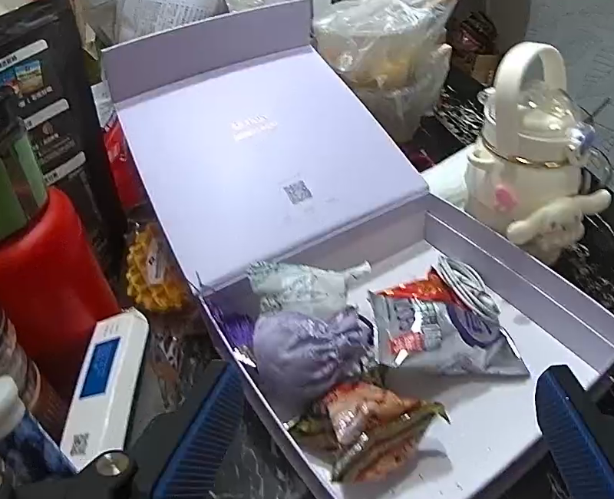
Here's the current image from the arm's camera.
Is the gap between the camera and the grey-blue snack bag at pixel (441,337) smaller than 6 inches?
Nope.
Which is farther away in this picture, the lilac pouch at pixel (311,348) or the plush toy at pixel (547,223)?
the plush toy
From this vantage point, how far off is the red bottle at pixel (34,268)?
Maybe 10 inches.
